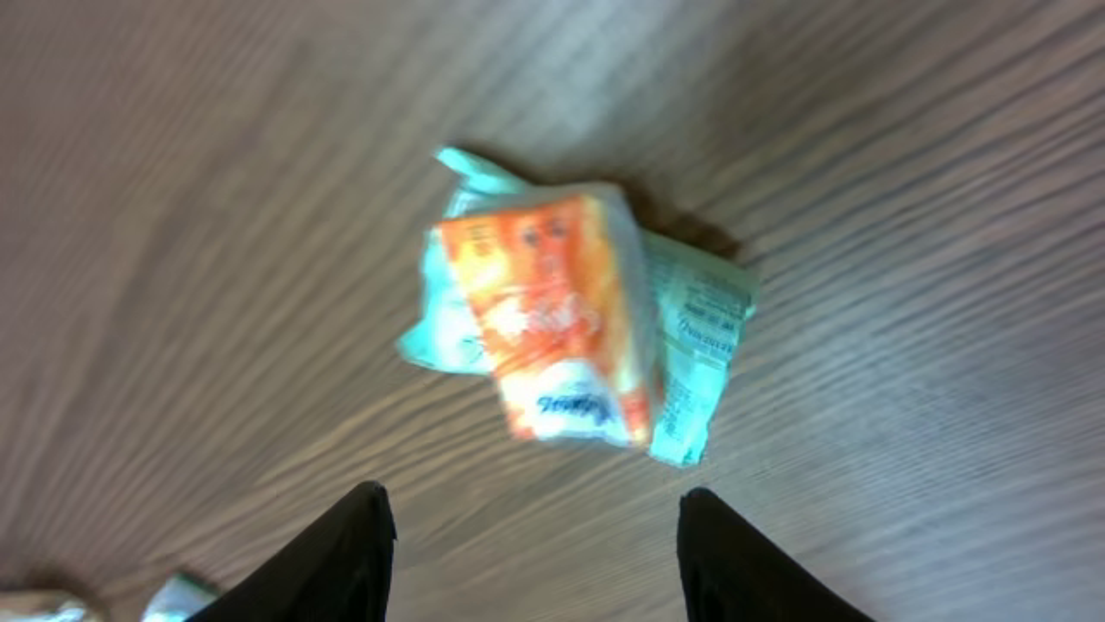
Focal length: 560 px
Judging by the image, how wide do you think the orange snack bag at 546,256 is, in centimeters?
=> Close to 5.0 cm.
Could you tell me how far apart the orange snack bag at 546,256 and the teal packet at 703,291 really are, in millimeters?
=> I get 49 mm.
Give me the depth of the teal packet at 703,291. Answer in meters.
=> Approximately 0.165 m.
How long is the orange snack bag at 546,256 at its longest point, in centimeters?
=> Approximately 7.7 cm.
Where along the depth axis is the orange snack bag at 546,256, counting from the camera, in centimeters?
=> Roughly 15.2 cm.
